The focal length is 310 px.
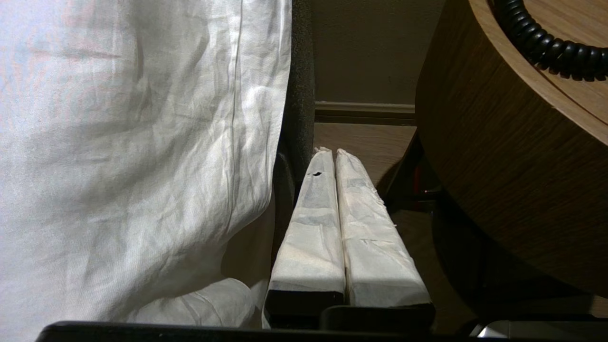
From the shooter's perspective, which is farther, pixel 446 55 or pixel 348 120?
pixel 348 120

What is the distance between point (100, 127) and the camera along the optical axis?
139 mm

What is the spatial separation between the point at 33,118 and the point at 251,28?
0.14 m

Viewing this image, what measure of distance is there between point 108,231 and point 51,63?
0.07 m

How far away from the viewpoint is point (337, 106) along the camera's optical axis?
2.997 feet

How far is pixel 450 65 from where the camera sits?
0.26 metres

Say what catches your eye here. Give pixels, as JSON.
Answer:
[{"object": "cord", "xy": [546, 43]}]

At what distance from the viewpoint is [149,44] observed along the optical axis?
0.538 ft

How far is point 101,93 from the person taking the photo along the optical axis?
0.14 m

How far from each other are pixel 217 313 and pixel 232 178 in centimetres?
8.7

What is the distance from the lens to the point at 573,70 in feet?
0.62

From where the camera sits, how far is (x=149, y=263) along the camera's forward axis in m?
0.15

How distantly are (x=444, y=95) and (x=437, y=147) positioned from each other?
5.7 cm

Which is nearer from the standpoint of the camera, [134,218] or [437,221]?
[134,218]

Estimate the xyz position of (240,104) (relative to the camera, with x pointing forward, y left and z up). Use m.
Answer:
(0.223, 0.046, 0.050)

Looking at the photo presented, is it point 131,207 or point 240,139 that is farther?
point 240,139

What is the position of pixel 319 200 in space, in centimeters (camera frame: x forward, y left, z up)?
(10.2, -0.5, -0.9)

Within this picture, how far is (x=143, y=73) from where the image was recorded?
15.9 centimetres
